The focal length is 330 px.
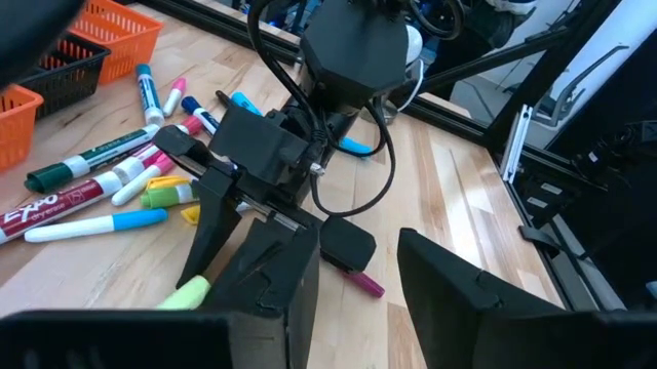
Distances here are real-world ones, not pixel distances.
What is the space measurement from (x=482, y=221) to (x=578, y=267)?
6.823 ft

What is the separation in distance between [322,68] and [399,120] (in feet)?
1.498

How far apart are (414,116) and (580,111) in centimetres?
265.3

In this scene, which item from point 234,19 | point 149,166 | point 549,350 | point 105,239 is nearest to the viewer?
point 549,350

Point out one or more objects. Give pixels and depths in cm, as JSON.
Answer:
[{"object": "pink marker", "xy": [361, 282], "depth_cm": 29.7}]

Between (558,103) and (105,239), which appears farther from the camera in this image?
(558,103)

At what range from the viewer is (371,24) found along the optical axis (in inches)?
7.63

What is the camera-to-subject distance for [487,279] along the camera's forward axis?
0.232ft

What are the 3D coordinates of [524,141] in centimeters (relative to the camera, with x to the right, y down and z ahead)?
(39.0, -9.2, 66.5)

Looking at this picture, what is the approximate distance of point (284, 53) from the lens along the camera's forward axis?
2.021 ft

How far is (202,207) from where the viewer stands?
23.9cm

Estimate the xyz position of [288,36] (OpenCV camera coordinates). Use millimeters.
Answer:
(-93, -339, 742)

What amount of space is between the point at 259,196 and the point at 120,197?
4.90 inches

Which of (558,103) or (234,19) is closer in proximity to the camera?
(234,19)

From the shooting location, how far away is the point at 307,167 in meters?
0.200

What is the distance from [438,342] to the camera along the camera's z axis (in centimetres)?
7.7

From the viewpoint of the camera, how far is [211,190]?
0.771 ft

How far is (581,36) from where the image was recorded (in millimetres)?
528
